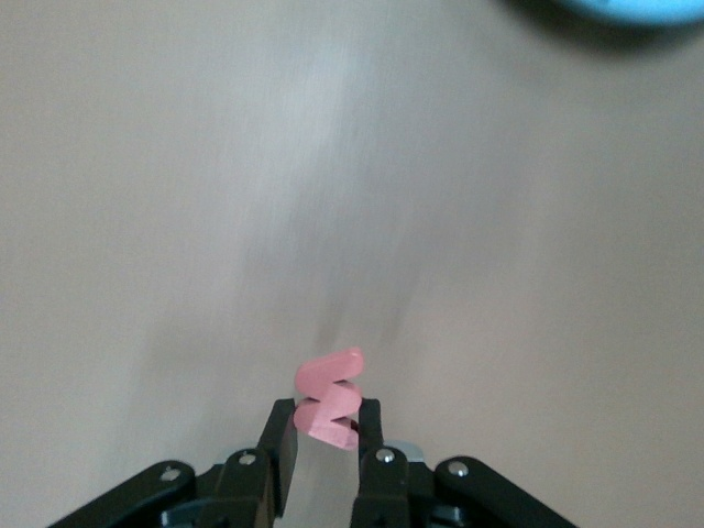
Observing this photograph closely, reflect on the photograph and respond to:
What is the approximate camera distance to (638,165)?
0.773ft

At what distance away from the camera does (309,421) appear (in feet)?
0.48

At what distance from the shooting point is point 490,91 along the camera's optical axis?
22.5 centimetres

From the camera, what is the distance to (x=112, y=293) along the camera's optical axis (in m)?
0.20

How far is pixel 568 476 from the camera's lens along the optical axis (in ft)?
0.74

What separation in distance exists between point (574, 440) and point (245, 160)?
0.23 meters

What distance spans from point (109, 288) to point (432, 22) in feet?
0.69

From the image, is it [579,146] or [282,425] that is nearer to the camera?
[282,425]

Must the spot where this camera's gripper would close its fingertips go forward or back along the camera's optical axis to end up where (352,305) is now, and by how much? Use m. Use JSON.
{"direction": "forward", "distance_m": 0.048}

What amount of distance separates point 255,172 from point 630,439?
0.805 ft

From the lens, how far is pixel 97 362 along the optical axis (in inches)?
7.68

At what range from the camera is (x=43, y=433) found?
0.19m

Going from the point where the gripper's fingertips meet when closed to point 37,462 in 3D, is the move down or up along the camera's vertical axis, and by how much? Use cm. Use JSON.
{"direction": "down", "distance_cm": 2.9}

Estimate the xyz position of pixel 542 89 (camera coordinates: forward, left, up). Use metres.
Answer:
(0.229, -0.102, 0.095)

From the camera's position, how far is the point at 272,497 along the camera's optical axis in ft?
0.39

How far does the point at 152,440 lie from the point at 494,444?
6.67 inches

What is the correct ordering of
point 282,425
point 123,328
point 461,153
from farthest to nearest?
point 461,153
point 123,328
point 282,425

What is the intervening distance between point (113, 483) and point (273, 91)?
0.20m

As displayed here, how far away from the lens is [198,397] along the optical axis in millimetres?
201

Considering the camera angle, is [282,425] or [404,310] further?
[404,310]

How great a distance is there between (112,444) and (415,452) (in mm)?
139

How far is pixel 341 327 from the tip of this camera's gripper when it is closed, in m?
0.06

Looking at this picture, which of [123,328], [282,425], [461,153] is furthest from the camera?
[461,153]

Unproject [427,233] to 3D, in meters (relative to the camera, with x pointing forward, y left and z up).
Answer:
(0.218, -0.037, 0.016)

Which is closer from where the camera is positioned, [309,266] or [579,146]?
[309,266]

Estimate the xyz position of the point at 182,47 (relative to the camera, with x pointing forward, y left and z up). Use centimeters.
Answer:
(20.4, 8.3, 10.5)

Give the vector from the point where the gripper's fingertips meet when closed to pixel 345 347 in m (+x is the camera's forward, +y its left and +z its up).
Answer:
(0.047, -0.007, 0.020)
